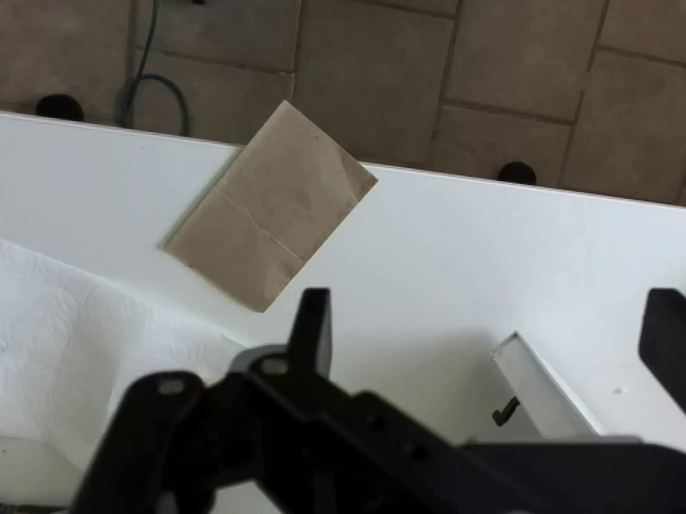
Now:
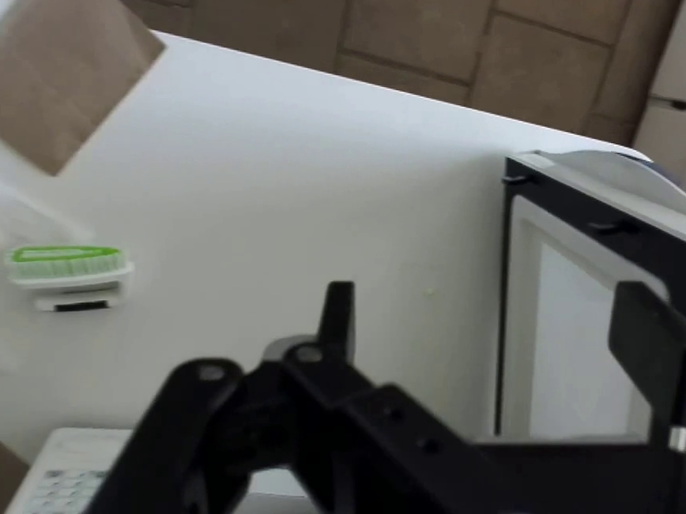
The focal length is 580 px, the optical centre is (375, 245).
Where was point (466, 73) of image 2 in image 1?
[570, 113]
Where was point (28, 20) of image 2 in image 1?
[247, 168]
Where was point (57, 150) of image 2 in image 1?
[267, 288]
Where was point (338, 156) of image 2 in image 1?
[538, 267]
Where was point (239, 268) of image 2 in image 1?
[435, 382]
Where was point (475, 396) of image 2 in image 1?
hidden
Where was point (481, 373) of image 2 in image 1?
hidden
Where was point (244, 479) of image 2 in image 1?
on the gripper
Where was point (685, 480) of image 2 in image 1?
on the gripper
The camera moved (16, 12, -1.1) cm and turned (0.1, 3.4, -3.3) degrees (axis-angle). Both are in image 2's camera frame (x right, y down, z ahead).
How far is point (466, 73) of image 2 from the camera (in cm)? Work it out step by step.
In image 1: (570, 113)
Lens distortion: small
Without the rotation = (570, 113) rotated by (-0.1, -3.4, 3.3) degrees = (539, 127)
Parallax in x = 539 − 466 = 73 px
Pixels from centre = 539 − 375 = 164 px
Depth = (focal length × move right − pixels from centre × move ahead) / parallax = (580 × 16 − 164 × (-1.1)) / 73 = (9280 − (-180.4)) / 73 = 9460.4 / 73 = 129.6 cm
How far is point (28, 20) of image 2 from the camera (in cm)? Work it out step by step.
In image 1: (247, 168)
Lens distortion: small
Without the rotation = (247, 168) rotated by (-0.1, -3.4, 3.3) degrees = (215, 160)
Parallax in x = 215 − 28 = 187 px
Pixels from centre = 215 − 375 = -160 px
Depth = (focal length × move right − pixels from centre × move ahead) / parallax = (580 × 16 − (-160) × (-1.1)) / 187 = (9280 − 176) / 187 = 9104 / 187 = 48.7 cm
